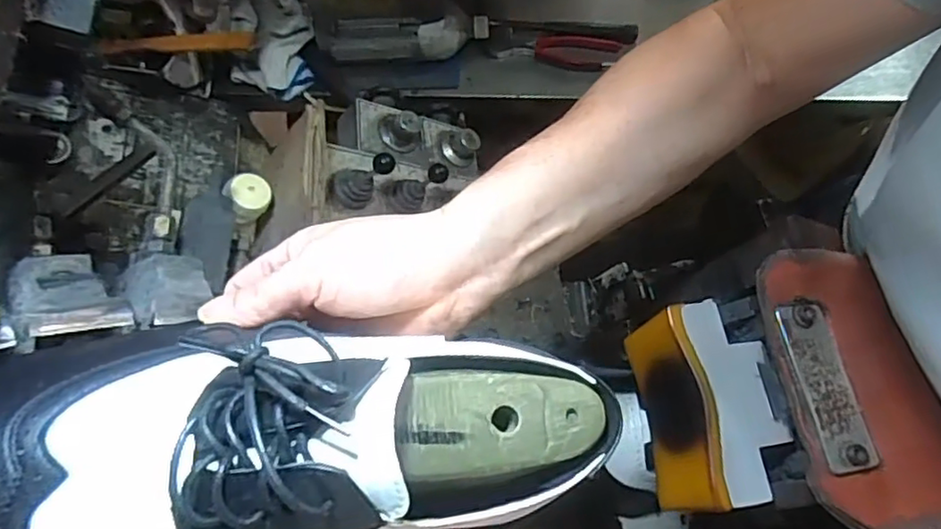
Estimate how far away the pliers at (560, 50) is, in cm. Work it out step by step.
Edges: (494, 51), (610, 66)
True span across the line of sight: about 16.4 cm
Apparent span = sqrt((610 - 494)^2 + (66 - 51)^2) = 117 px
Focal length: about 610 px
Depth = focal length * true span / apparent span = 610 * 16.4 / 117 = 85.5 cm
